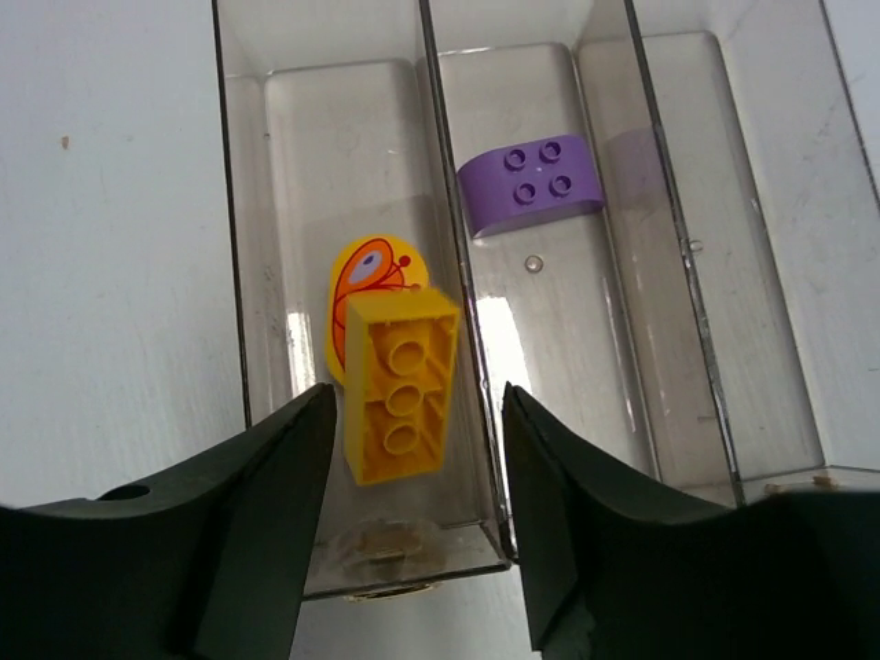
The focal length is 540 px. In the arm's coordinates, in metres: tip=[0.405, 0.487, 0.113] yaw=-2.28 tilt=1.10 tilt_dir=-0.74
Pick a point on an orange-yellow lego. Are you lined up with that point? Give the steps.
Orange-yellow lego: at (402, 333)
Where the gripper would land if lowered vertically: (417, 398)
Error right in the image ≈ -0.004 m
Error up in the image ≈ 0.012 m
Image right, in the arm's axes = (cos(yaw), sin(yaw)) = (cos(-2.28), sin(-2.28)) = (-0.651, -0.759)
Image up, in the arm's axes = (-sin(yaw), cos(yaw)) = (0.759, -0.651)
Move = error right × image right + error up × image up = -0.004 × (-0.651, -0.759) + 0.012 × (0.759, -0.651) = (0.012, -0.005) m
New position = tip + move = (0.405, 0.487) + (0.012, -0.005) = (0.417, 0.482) m
Distance to move = √(0.012² + (-0.005)²) = 0.013 m
Lined up (within 0.02 m)? 0.013 < 0.02, so yes
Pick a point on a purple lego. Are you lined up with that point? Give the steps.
Purple lego: at (517, 186)
Where the gripper would land if lowered vertically: (417, 398)
Error right in the image ≈ 0.042 m
Error up in the image ≈ 0.097 m
Image right, in the arm's axes = (cos(yaw), sin(yaw)) = (cos(-2.28), sin(-2.28)) = (-0.651, -0.759)
Image up, in the arm's axes = (-sin(yaw), cos(yaw)) = (0.759, -0.651)
Move = error right × image right + error up × image up = 0.042 × (-0.651, -0.759) + 0.097 × (0.759, -0.651) = (0.046, -0.095) m
New position = tip + move = (0.405, 0.487) + (0.046, -0.095) = (0.451, 0.392) m
Distance to move = √(0.046² + (-0.095)²) = 0.106 m
Lined up (within 0.02 m)? 0.106 ≥ 0.02, so no
